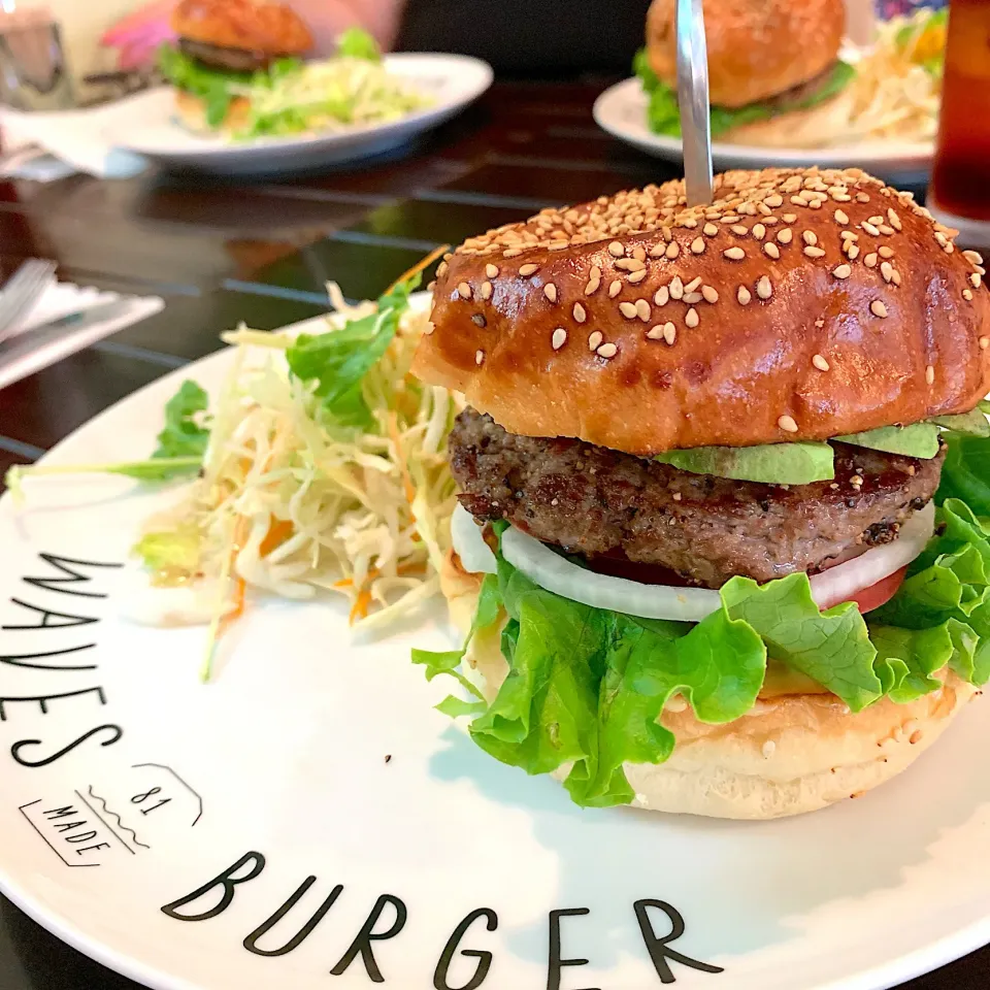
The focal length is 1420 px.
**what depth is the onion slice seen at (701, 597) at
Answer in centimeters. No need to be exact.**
31cm

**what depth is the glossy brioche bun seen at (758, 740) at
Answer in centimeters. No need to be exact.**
30cm

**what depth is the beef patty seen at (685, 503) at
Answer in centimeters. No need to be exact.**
31cm

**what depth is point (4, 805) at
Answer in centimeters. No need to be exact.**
32cm

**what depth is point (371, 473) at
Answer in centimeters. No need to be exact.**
41cm

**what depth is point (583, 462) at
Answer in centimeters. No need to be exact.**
32cm

